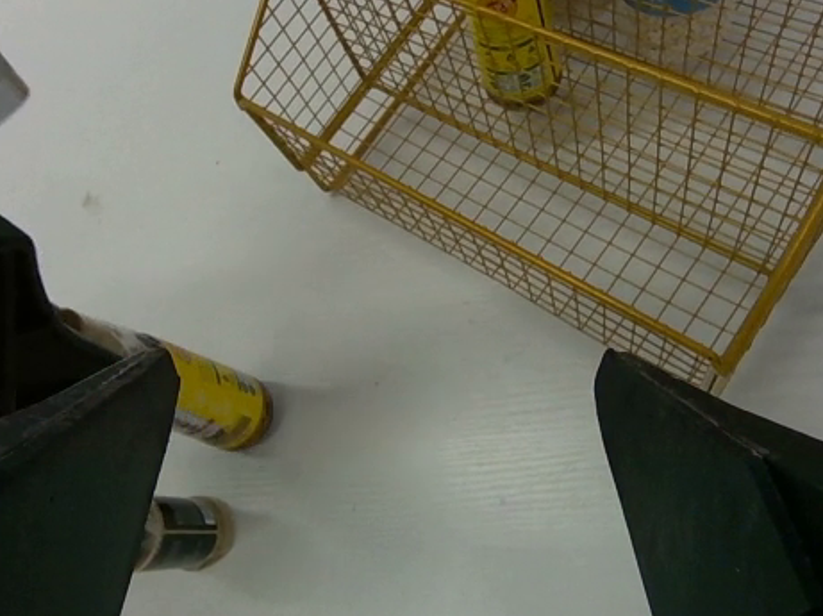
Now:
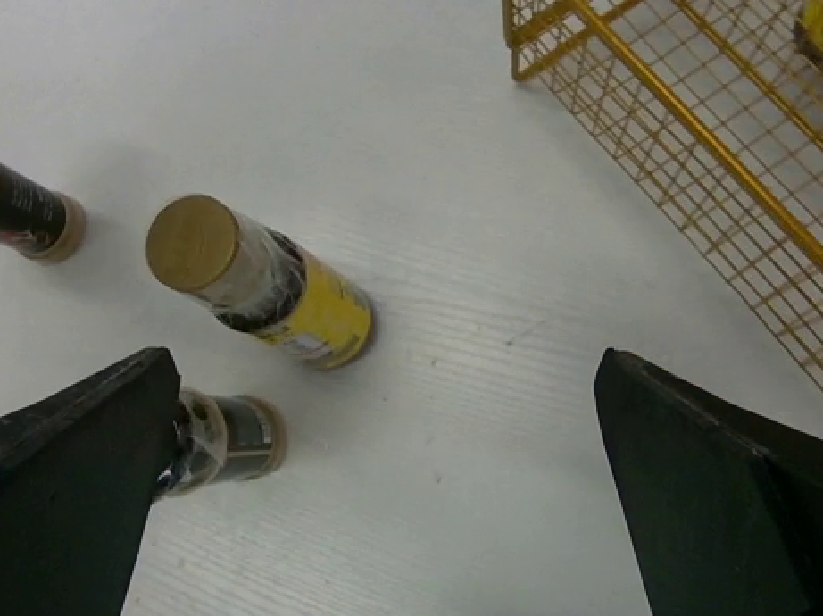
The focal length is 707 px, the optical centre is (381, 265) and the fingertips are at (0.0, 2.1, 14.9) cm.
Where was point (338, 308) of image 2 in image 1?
[215, 391]
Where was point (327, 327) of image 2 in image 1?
[205, 407]
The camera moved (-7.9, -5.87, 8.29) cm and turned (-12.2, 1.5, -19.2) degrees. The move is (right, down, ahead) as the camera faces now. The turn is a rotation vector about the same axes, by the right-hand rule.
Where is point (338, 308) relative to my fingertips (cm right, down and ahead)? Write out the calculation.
Match in image 1: (215, 391)
Lens distortion: small
Corrected for the turn = (215, 391) rotated by (12.2, -1.5, 19.2) degrees = (190, 178)
Shift in x = 190 - 338 = -148 px
Pixels from centre = 190 - 381 = -191 px
Depth = (focal length * move right - pixels from centre * move ahead) / shift = (707 * (-7.9) - (-191) * 8.29) / (-148) = (-5585.3 - (-1583.39)) / (-148) = -4001.91 / (-148) = 27.0 cm
Right of the camera = (x - centre x) * depth / focal length = (338 - 381) * 27.0 / 707 = -1.6 cm
Down from the camera = (y - centre y) * depth / focal length = (308 - 265) * 27.0 / 707 = 1.6 cm
Offset = (right, down, depth) - fingertips = (-1.6, 1.6, 27.0) - (0.0, 2.1, 14.9) = (-1.6, -0.5, 12.1) cm
Between the fingers? no
